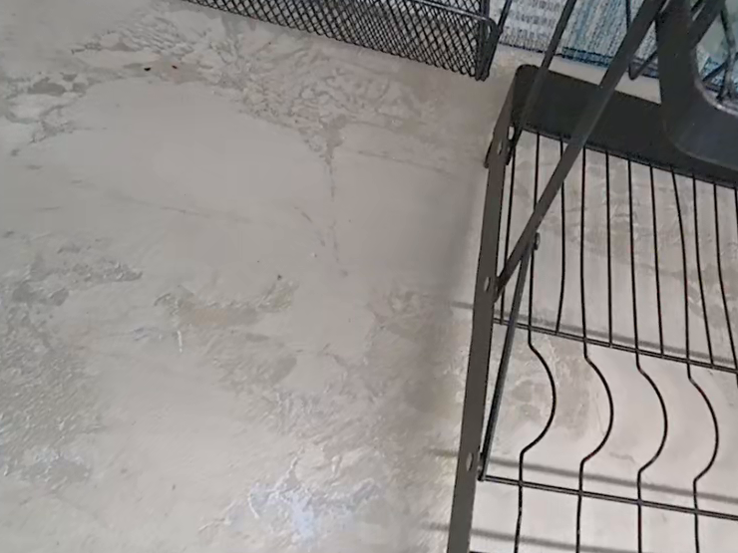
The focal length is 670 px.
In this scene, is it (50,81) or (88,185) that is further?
(50,81)

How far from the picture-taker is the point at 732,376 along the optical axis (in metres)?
0.40

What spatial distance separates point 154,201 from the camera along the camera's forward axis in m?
0.43

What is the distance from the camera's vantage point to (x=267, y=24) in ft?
1.69

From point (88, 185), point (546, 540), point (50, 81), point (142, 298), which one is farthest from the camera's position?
point (50, 81)

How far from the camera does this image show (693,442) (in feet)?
1.20

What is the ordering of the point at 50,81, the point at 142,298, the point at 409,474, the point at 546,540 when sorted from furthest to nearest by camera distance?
the point at 50,81
the point at 142,298
the point at 409,474
the point at 546,540

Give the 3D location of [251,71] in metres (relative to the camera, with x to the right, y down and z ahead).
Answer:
(-0.072, -0.128, 0.494)

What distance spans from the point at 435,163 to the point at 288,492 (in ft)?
0.76

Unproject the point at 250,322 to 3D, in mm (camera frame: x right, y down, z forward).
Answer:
(-62, 26, 400)

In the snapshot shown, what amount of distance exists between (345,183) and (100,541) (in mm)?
235

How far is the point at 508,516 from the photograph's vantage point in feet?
1.13

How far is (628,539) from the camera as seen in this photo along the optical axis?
0.33m

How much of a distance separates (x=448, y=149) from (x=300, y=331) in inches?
6.58

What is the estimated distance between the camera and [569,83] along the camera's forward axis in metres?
0.43

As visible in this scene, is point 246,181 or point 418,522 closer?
point 418,522

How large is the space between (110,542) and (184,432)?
0.186 ft

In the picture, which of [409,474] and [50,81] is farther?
[50,81]

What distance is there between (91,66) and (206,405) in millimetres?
230

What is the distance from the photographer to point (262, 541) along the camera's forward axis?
1.120 ft

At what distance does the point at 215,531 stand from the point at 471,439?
131 millimetres

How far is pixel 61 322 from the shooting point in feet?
1.28

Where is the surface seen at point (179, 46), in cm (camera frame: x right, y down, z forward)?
(-11.8, -14.1, 49.6)
